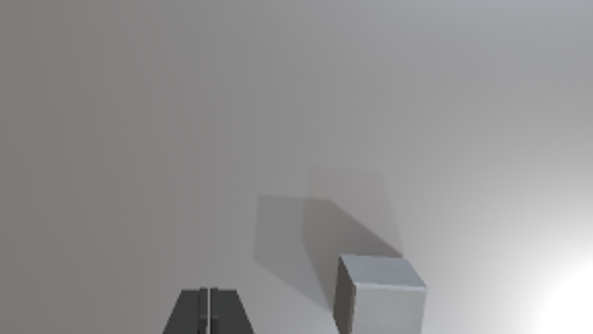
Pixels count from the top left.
Give the two-axis move, ignoring depth, that centers the gripper on the cube at (379,306). Answer in cm. Just the number. Use signs: + is left and up.
[-7, -5]
Need the left-right offset of pixel (511,209) wrt the fingertips. Answer in cm. Just the number. Count left as positive.
-14
Checking: how far is the cube at (379,306) from my camera right now in cm? Just the number.
25
would 7 cm of forward travel leave the gripper short of pixel (511,209)
Yes or no?
yes
